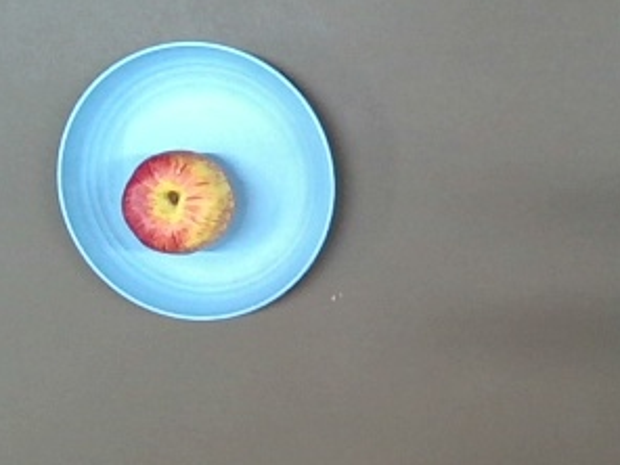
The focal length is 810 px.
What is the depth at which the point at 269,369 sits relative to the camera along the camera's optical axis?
63.0 centimetres

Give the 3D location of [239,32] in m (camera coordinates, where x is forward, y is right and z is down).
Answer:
(0.592, -0.049, -0.142)

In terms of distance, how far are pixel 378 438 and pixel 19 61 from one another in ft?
1.27

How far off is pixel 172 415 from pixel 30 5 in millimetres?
321

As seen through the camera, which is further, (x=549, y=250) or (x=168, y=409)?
(x=168, y=409)

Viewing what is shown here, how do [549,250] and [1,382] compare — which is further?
[1,382]

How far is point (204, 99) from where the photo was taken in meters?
0.60

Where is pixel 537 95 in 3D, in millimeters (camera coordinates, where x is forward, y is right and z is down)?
(572, 163, -99)

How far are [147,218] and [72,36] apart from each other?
0.513 ft

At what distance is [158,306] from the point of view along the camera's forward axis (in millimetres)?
610

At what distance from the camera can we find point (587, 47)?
56.2 centimetres

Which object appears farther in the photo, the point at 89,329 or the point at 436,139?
the point at 89,329

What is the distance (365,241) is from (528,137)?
0.14 metres

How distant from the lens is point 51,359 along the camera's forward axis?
65.0 centimetres

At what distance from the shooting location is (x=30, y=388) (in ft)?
2.15

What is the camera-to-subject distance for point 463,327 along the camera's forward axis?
60.5cm

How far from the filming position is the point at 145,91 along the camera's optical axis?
60.0cm

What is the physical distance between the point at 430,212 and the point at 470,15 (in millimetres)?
143

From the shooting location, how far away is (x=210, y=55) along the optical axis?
583mm

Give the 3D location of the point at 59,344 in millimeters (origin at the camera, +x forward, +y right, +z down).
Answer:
(647, -191, 87)

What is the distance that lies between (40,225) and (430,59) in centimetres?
31.5
